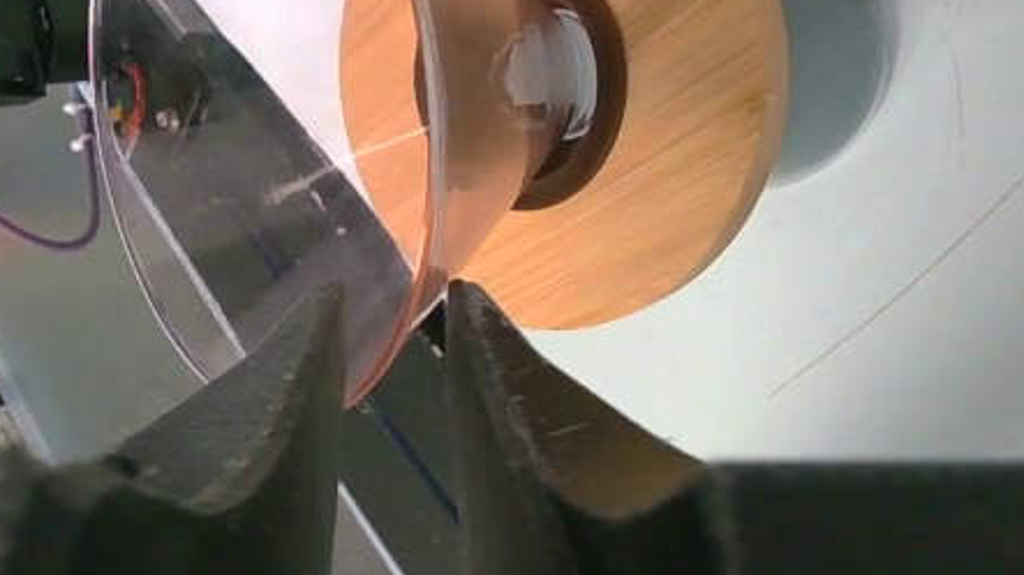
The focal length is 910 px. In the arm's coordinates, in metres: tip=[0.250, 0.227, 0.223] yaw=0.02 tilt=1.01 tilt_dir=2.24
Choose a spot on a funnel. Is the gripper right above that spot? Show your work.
Funnel: pixel (278, 31)
Going straight down, the gripper lands at: (616, 240)
Error right in the picture ≈ -0.078 m
Error up in the picture ≈ 0.047 m
Picture right, in the arm's axes = (cos(yaw), sin(yaw)) = (cos(0.02), sin(0.02)) = (1.000, 0.020)
Picture up, in the arm's axes = (-sin(yaw), cos(yaw)) = (-0.020, 1.000)
Move = error right · picture right + error up · picture up = -0.078 · (1.000, 0.020) + 0.047 · (-0.020, 1.000) = (-0.079, 0.045) m
Target = tip + move = (0.250, 0.227) + (-0.079, 0.045) = (0.171, 0.272) m
Distance to move = √((-0.079)² + 0.045²) = 0.091 m
Lined up (within 0.02 m)? 0.091 ≥ 0.02, so no
